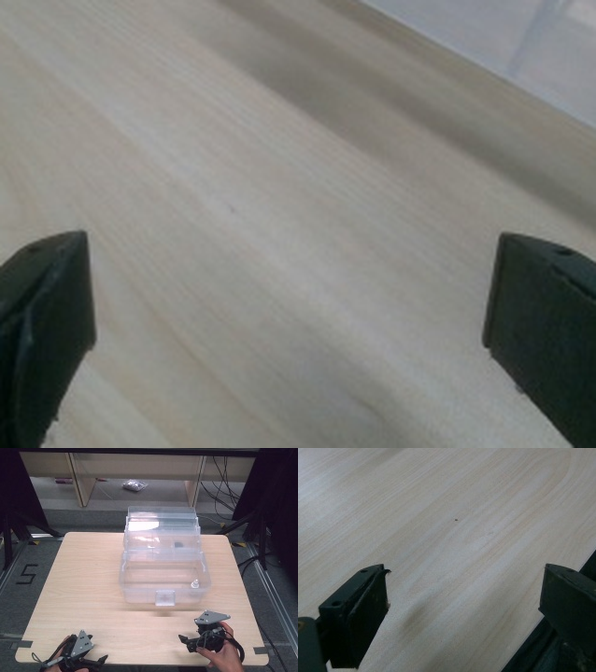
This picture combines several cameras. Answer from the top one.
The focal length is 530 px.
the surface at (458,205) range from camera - 17.2 centimetres.
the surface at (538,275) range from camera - 8.9 centimetres.
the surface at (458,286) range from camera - 16.0 centimetres.
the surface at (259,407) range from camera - 14.2 centimetres.
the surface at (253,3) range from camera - 20.9 centimetres.
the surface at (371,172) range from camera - 17.6 centimetres.
